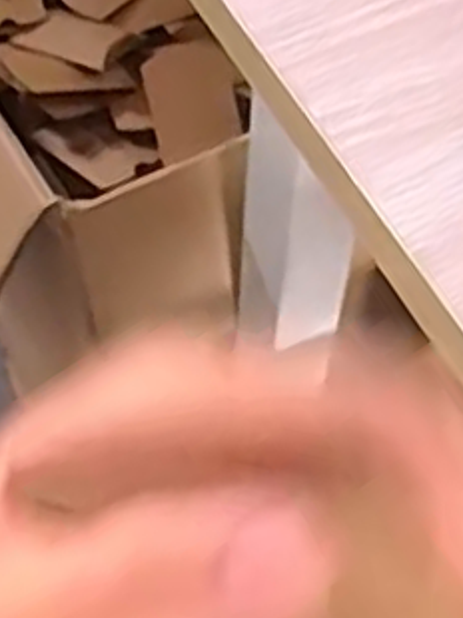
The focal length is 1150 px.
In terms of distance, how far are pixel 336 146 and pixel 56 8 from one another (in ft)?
1.654

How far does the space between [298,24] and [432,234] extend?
96mm

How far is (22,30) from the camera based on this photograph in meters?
0.797

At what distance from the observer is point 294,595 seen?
0.166m

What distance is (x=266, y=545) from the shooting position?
6.48 inches

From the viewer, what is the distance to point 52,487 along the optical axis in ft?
0.603

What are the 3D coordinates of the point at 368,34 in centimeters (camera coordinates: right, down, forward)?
(4.9, -9.7, 40.1)

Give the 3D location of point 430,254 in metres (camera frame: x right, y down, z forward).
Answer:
(0.062, -0.017, 0.357)

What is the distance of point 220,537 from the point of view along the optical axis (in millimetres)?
165

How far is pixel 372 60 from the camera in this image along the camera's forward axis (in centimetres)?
39.5

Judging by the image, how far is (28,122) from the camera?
79.1cm

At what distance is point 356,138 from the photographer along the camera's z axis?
37.5 centimetres

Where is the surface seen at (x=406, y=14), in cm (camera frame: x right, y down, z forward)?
(6.3, -10.6, 40.7)

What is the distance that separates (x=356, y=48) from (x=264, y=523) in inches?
10.42

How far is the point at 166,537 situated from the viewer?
0.166m
